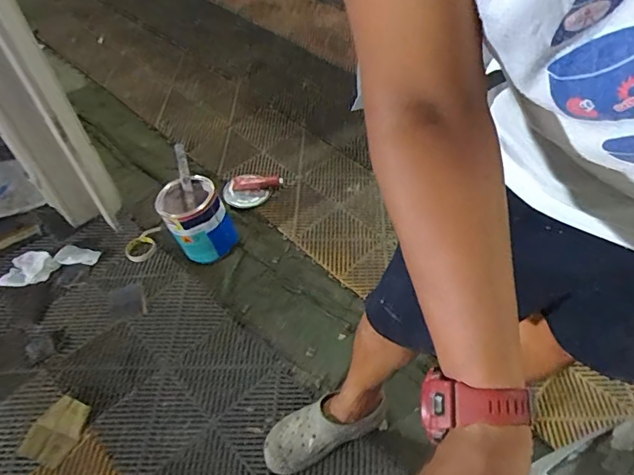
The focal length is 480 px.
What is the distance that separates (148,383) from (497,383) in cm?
109.3

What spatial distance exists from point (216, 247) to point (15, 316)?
53.9cm

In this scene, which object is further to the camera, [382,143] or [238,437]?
[238,437]

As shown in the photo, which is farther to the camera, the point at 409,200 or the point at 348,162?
the point at 348,162

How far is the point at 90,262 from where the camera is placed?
1.495 m

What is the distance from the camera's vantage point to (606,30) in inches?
9.57

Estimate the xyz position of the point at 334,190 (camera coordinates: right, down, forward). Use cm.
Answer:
(6.4, -16.2, 166.6)

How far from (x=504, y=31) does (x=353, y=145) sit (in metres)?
1.589

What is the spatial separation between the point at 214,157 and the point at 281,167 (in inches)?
10.07

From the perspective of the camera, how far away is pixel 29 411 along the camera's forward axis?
1188 mm

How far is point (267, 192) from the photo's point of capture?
1.663 metres

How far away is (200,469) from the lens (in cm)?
109.0

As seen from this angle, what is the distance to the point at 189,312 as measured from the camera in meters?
1.357

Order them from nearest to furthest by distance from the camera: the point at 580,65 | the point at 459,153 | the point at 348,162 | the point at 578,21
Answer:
the point at 578,21 < the point at 580,65 < the point at 459,153 < the point at 348,162

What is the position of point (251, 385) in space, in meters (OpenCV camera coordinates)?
(-0.159, 0.363, 1.210)

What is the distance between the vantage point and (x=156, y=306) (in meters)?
1.371

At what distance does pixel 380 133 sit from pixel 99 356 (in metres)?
1.177

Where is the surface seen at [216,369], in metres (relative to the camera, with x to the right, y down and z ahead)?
(-0.250, 0.333, 1.249)

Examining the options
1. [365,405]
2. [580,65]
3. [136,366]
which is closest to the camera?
[580,65]

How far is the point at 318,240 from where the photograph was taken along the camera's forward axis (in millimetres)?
1513

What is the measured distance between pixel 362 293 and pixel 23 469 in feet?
2.881

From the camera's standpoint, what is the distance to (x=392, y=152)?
326 millimetres

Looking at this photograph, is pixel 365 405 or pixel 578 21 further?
pixel 365 405
